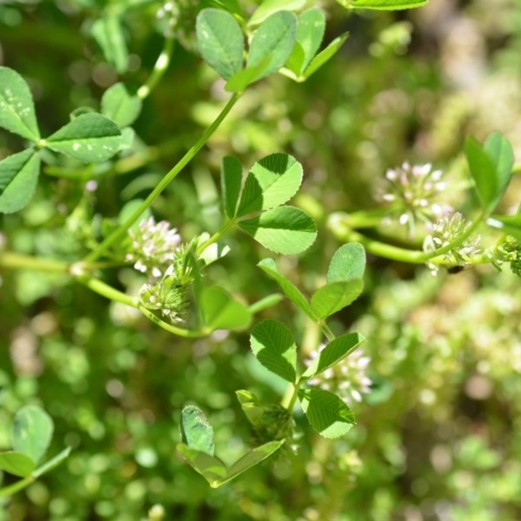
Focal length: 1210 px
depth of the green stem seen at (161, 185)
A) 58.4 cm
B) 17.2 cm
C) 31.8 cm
B

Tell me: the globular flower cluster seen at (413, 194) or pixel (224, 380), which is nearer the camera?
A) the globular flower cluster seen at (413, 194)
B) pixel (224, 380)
A

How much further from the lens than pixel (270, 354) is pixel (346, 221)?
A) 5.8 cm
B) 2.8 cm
A

